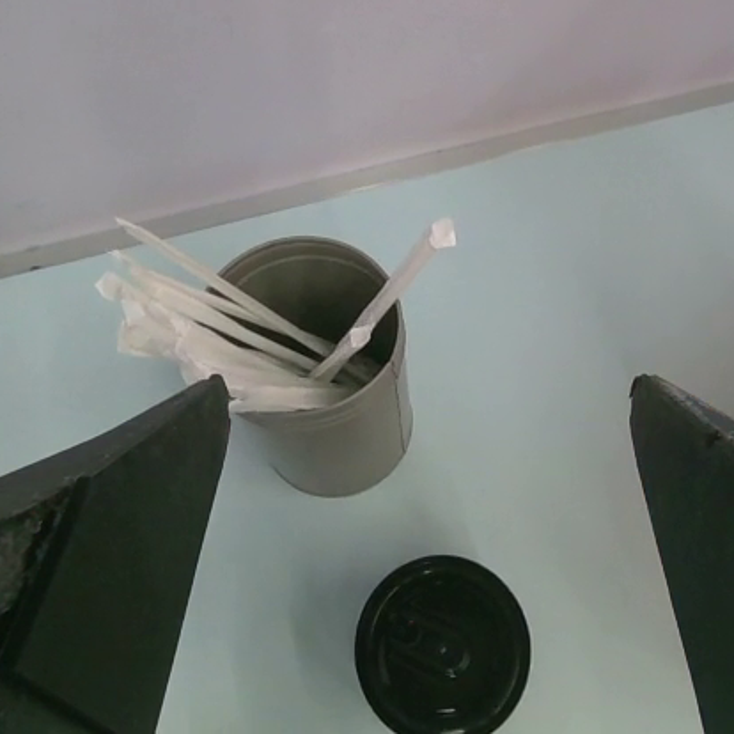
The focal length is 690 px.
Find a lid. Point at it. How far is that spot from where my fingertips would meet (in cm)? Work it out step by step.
Where the fingertips would meet: at (426, 396), depth ≈ 14.9 cm
Lid: at (442, 649), depth ≈ 36.4 cm
Forward = object depth - fingertip depth = 36.4 - 14.9 = 21.5 cm
Right of the fingertips ≈ 0.6 cm
Down from the fingertips ≈ 16.0 cm
Total distance = sqrt(forward^2 + right^2 + down^2) = sqrt(21.5^2 + 0.6^2 + 16.0^2) = 26.8 cm
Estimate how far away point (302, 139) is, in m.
0.560
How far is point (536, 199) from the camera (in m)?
0.580
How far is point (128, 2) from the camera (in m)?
0.419
